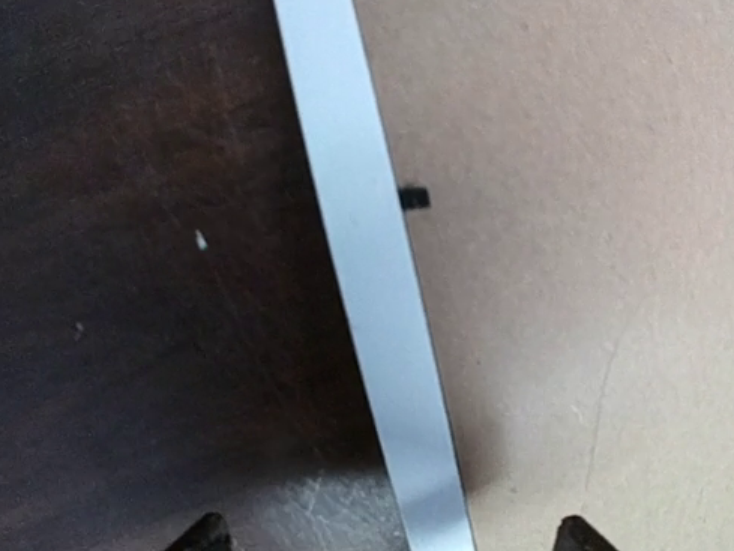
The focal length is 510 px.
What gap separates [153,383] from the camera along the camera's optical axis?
0.113 metres

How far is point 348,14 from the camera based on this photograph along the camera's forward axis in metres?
0.093

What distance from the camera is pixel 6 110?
0.102 meters

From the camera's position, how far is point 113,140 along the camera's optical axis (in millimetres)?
106

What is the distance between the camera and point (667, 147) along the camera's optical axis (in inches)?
4.17

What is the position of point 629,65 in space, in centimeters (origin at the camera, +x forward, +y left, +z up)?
(10.4, -6.3, 5.1)

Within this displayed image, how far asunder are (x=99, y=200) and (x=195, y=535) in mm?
77

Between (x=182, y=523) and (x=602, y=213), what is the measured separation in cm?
13.2

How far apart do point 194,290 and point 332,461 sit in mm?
53

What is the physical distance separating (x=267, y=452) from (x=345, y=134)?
0.077 metres

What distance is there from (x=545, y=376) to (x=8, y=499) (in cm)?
15.5

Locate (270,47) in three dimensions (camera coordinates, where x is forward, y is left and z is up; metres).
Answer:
(0.105, 0.022, 0.052)

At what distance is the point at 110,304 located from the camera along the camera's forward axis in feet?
0.362

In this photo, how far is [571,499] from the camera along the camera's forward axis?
0.114 meters

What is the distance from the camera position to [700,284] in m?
0.110

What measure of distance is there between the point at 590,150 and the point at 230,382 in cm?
9.9

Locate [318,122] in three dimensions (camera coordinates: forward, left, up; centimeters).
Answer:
(9.4, 0.9, 2.9)

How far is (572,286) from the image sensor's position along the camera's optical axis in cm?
10.7
